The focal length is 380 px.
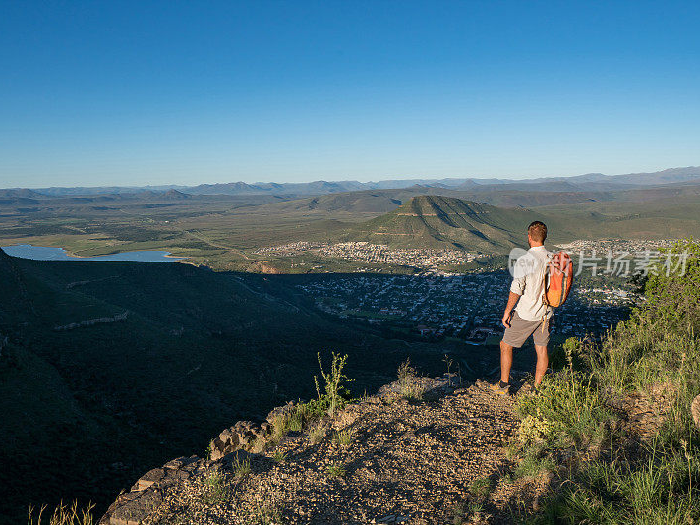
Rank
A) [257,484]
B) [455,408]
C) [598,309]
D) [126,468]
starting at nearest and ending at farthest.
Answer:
[257,484] < [455,408] < [126,468] < [598,309]

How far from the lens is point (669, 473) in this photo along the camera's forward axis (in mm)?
3267

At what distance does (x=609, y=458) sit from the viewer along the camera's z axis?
414cm

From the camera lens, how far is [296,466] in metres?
5.19

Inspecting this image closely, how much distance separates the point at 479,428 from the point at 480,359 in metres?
41.3

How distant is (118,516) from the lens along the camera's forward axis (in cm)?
490

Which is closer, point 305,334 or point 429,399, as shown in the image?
point 429,399

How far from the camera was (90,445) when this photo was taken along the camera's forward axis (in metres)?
18.1

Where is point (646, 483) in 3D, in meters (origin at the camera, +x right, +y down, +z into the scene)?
(2.32, 1.74, 3.10)

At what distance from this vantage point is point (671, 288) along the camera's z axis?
8.65m

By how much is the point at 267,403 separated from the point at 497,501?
23.7 m

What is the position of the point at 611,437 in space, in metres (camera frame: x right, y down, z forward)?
(2.85, 1.93, 4.31)

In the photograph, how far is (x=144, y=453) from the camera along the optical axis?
18373 millimetres

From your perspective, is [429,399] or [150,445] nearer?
[429,399]

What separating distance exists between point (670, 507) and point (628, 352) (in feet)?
15.0

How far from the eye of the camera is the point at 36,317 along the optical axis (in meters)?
32.2

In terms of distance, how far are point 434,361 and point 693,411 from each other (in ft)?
122

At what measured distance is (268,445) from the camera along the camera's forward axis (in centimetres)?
673

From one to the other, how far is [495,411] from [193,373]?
2797cm

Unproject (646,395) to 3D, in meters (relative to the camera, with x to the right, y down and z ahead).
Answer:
(3.90, 1.76, 5.21)

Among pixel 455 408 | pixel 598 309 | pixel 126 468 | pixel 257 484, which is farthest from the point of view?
pixel 598 309

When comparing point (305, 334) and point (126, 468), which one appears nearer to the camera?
point (126, 468)

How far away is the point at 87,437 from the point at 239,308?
121ft
